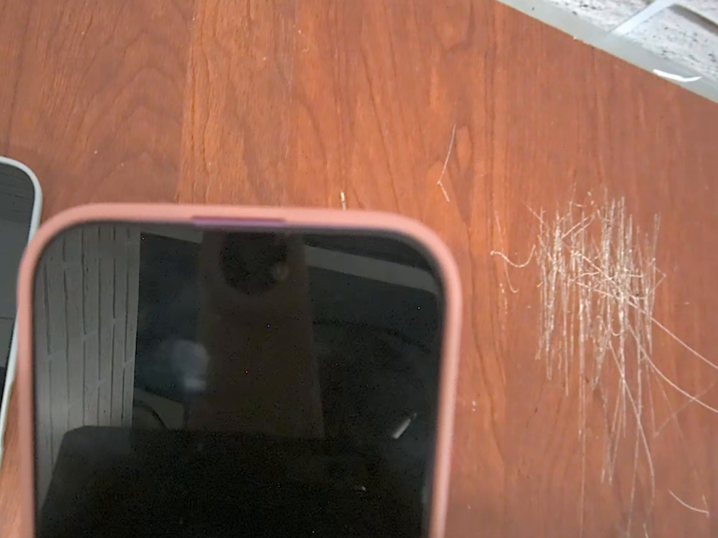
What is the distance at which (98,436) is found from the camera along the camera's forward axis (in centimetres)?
7.2

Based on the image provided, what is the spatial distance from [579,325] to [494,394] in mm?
86

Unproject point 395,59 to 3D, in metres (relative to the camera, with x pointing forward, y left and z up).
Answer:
(0.318, -0.018, 0.118)

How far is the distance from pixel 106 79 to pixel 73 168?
0.150 ft

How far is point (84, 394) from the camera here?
72mm

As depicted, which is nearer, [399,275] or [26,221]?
[399,275]

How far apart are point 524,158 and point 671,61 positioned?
0.730ft

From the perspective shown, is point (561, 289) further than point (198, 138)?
Yes

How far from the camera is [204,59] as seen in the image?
24.6 centimetres

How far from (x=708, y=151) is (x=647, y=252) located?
0.12 m

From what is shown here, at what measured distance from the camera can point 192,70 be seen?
0.24m

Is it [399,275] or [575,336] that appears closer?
[399,275]

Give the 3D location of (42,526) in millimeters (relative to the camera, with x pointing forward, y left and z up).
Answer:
(69, 53, -41)

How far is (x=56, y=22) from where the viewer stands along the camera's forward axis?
0.677 feet

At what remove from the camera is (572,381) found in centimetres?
34.7

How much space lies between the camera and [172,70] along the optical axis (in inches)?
9.23

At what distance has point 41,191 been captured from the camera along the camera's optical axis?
0.620 ft
